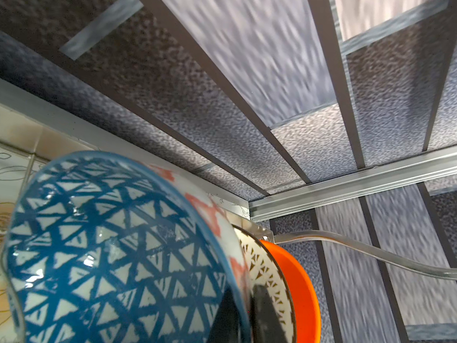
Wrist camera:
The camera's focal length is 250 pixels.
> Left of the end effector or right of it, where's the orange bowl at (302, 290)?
I'm going with right.
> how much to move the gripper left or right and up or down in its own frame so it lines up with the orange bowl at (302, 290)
Go 0.048 metres to the right and 0.095 metres down.
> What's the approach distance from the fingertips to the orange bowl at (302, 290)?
About 0.076 metres along the axis.
